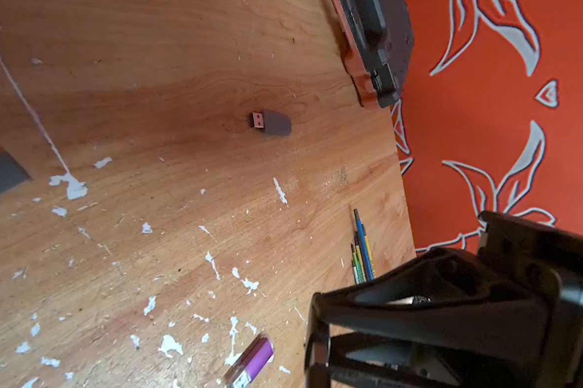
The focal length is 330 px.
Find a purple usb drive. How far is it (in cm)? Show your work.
Position in the image: (257, 355)
Edges: (229, 386), (270, 342)
Span in the image = sqrt((270 - 229)**2 + (386 - 342)**2) = 60 px
Actual span ~ 4.6 cm
Distance from the camera = focal length * actual span / span in the image = 330 * 4.6 / 60 = 25.3 cm
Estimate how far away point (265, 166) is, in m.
0.31
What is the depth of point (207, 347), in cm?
24.1
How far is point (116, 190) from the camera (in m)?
0.20
